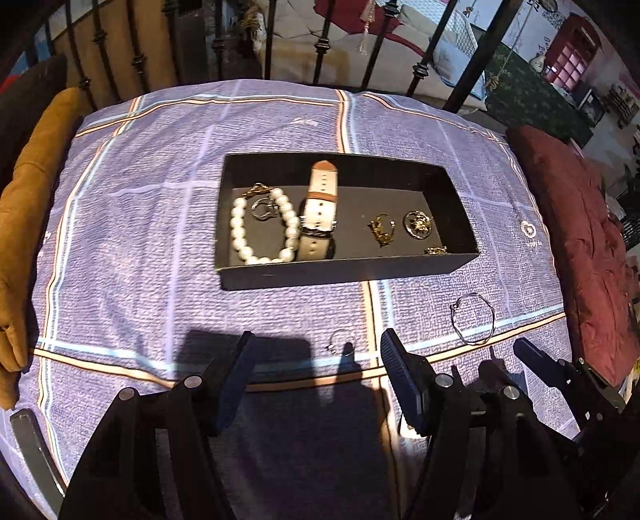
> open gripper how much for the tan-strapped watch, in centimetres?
1.8
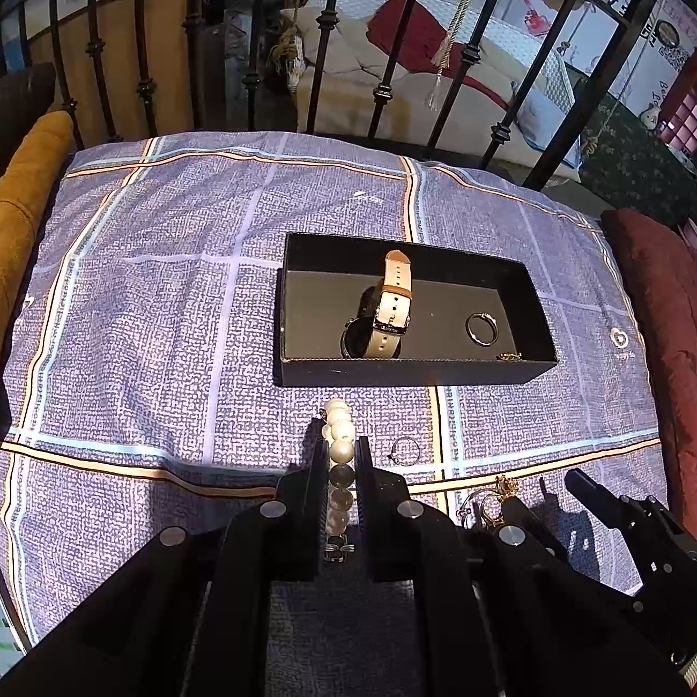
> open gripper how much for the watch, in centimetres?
1.8
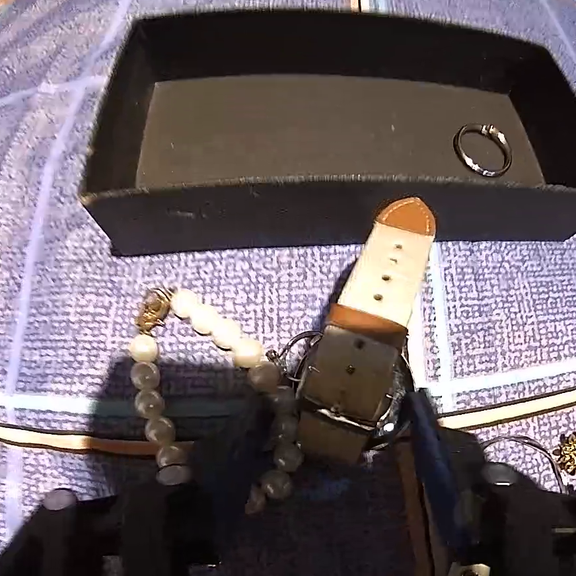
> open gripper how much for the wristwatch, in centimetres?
2.0
